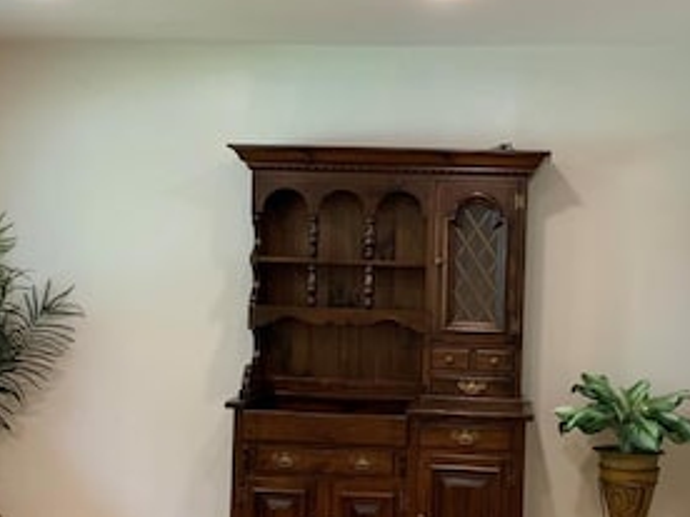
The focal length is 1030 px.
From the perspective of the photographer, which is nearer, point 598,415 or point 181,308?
point 598,415

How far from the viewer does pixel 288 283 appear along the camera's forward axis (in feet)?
16.0

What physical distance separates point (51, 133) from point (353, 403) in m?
1.99

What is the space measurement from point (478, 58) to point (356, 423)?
1797 millimetres

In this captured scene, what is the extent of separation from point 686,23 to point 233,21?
191 centimetres

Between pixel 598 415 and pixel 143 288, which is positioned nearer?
pixel 598 415

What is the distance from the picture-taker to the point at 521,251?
453 cm

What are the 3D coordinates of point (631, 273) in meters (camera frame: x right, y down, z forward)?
(1.32, 0.07, 4.69)

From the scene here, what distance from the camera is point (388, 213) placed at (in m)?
4.82

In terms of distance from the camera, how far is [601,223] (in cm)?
472

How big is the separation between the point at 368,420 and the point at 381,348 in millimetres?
495

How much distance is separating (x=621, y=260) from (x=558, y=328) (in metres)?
0.42

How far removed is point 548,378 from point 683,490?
80 cm

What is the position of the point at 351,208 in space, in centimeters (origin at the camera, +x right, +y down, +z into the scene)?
(3, -23, 481)

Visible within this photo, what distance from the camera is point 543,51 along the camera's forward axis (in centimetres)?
478

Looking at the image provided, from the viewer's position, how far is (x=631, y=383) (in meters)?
4.68

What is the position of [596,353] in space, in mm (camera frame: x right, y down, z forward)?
(1166, 441, 4710)

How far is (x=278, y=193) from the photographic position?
4794 millimetres

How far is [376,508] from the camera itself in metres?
4.43

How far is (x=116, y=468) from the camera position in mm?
5071
